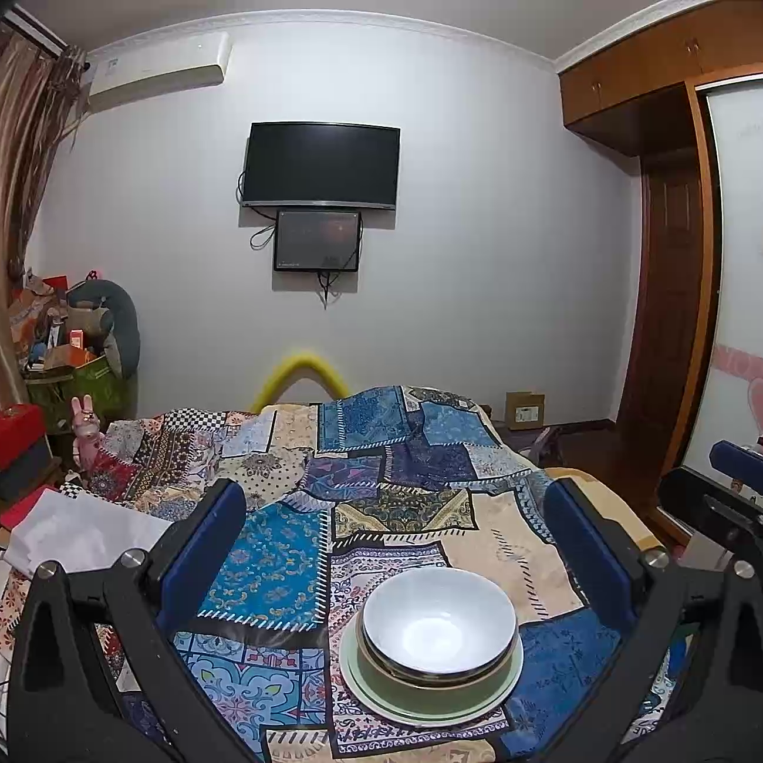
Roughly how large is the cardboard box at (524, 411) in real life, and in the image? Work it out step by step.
Real size ≈ 19.6 cm
Edge pixels: (524, 391), (524, 429)
Apparent size = 429 - 391 = 38 px
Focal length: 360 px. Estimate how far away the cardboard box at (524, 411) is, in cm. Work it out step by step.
Distance = focal length · real size / apparent size = 360 · 19.6 / 38 = 185.7 cm
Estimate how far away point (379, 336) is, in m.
1.813
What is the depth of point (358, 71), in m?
1.375
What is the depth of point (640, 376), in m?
2.031
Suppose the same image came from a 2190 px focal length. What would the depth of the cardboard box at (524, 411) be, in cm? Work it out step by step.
Distance = focal length · real size / apparent size = 2190 · 19.6 / 38 = 1129.6 cm
